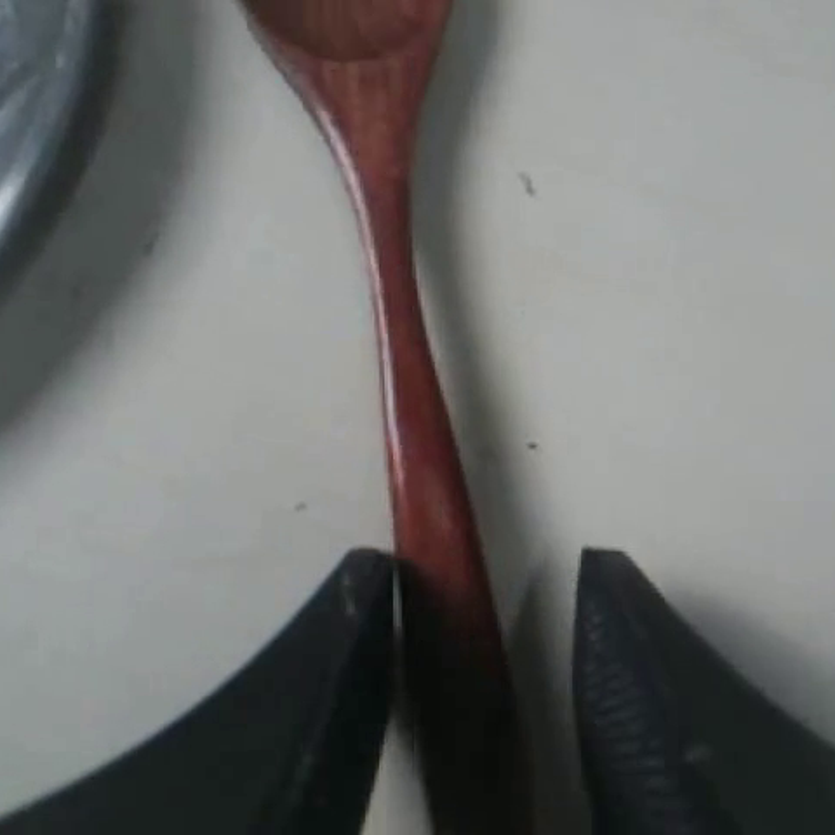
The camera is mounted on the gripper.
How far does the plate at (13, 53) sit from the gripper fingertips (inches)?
4.7 inches
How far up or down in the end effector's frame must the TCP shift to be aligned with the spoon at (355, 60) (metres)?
0.072 metres up
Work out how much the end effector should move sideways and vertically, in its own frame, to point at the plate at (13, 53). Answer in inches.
3.1 inches left, then 2.9 inches up
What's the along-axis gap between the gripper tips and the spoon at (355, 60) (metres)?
0.051 metres
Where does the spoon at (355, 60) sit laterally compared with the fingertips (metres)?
0.022 metres left
